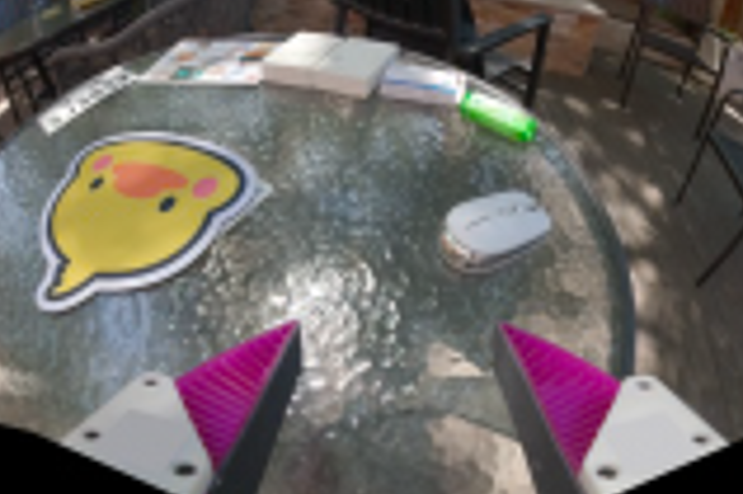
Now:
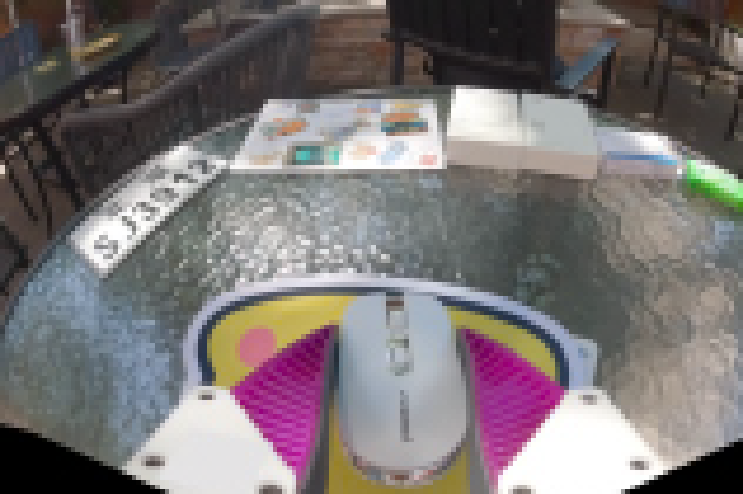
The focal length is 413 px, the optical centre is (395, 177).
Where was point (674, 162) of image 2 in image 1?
[455, 92]
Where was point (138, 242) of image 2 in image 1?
[73, 118]
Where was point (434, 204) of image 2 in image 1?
[237, 103]
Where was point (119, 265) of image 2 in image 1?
[60, 130]
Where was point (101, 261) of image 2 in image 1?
[50, 128]
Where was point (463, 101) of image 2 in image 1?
[297, 40]
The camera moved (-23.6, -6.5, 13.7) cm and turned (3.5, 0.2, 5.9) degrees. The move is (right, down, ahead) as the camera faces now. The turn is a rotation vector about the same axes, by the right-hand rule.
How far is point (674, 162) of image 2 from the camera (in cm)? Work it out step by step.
Match in image 1: (455, 92)
Lens distortion: too large to triangulate
Depth by eye ≈ 36.9 cm
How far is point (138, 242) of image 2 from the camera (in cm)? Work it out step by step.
Match in image 1: (73, 118)
Lens distortion: too large to triangulate
Depth by eye ≈ 30.0 cm
